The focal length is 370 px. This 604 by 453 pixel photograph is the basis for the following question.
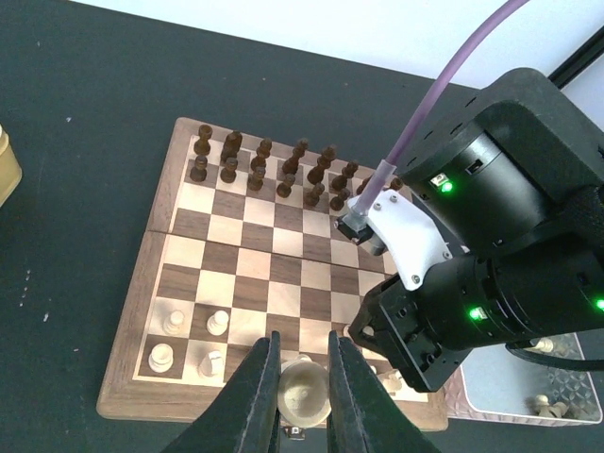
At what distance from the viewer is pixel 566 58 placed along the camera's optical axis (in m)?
0.748

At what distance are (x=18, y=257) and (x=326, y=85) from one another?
44.1cm

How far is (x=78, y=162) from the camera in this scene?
13.92 inches

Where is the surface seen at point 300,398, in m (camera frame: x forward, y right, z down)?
(0.087, -0.001, 0.040)

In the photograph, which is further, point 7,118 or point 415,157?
point 7,118

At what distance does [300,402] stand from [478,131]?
0.405 feet

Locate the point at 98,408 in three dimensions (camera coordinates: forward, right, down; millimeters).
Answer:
(247, -138, 121)

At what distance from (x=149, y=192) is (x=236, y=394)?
13.33 inches

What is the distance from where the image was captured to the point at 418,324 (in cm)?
23.0

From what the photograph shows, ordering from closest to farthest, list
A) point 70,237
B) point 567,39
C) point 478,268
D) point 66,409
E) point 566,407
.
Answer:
point 478,268 < point 66,409 < point 70,237 < point 566,407 < point 567,39

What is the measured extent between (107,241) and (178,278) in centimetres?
7.9

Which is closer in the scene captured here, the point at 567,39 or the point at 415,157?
the point at 415,157

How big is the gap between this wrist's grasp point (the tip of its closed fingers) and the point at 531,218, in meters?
0.119

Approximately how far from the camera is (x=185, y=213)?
339mm

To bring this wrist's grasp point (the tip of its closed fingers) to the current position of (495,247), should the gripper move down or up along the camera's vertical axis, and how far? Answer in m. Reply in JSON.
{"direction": "up", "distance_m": 0.024}

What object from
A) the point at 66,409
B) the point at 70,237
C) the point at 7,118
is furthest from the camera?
the point at 7,118

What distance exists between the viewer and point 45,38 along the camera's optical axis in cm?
41.6

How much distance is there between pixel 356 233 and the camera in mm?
252

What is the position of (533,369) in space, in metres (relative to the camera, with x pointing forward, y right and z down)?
(0.422, 0.265, 0.162)

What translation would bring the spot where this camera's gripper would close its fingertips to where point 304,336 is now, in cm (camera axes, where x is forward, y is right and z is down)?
(22.6, 0.0, 6.0)

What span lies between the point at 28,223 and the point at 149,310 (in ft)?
0.441

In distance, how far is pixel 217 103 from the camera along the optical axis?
1.503 ft

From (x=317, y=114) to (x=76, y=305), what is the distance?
0.371 metres

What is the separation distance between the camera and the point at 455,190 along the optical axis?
159mm

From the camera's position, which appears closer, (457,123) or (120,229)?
(457,123)

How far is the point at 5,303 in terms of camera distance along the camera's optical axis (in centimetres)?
27.7

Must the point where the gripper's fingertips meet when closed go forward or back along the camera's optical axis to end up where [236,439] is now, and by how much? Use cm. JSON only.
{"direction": "back", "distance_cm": 4.5}
